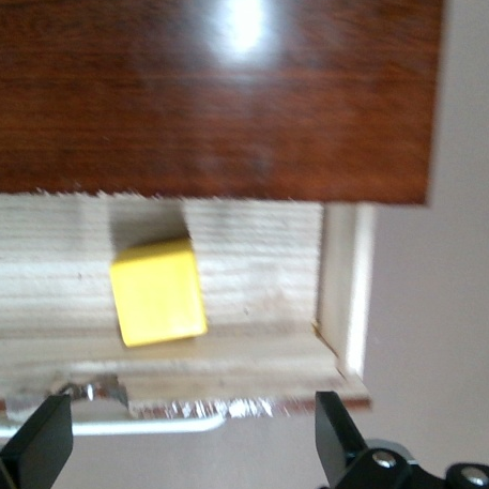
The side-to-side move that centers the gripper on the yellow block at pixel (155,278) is 0.029 meters left.
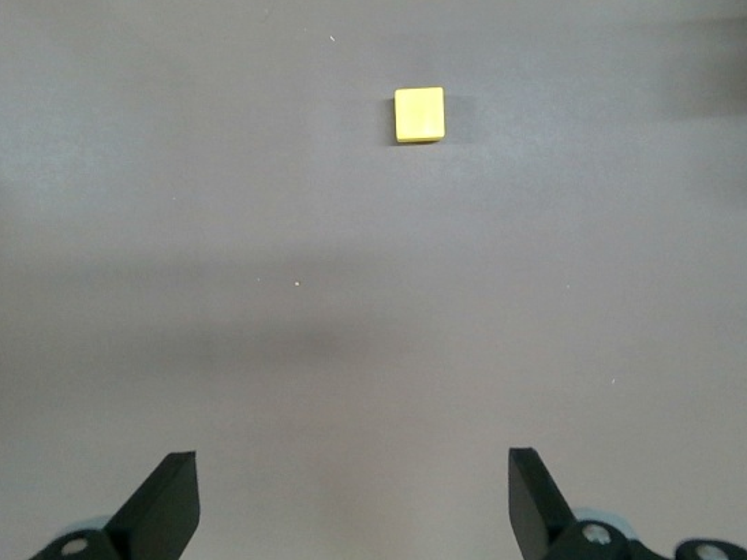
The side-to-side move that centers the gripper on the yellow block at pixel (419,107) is 0.047 meters right.
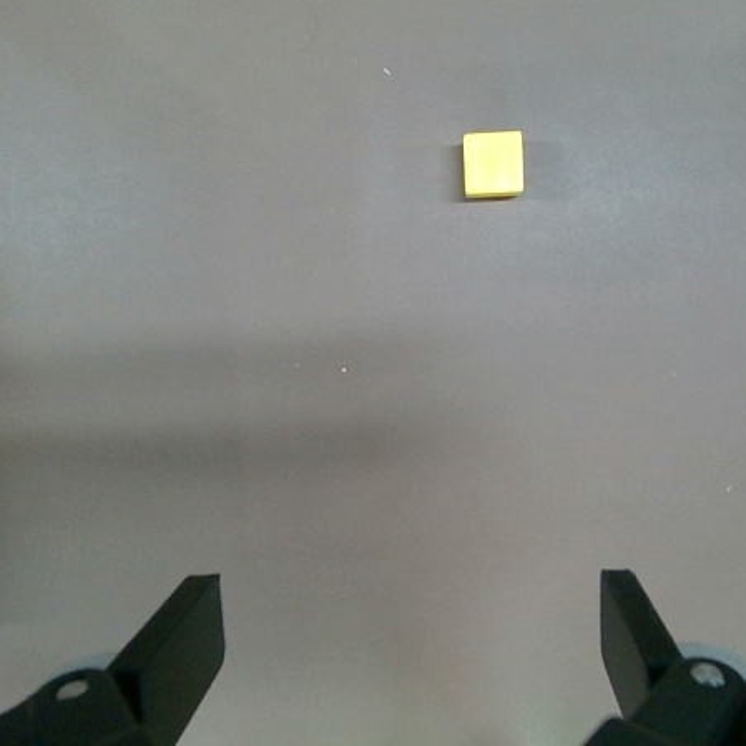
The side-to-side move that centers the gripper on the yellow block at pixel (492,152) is 0.047 meters right.
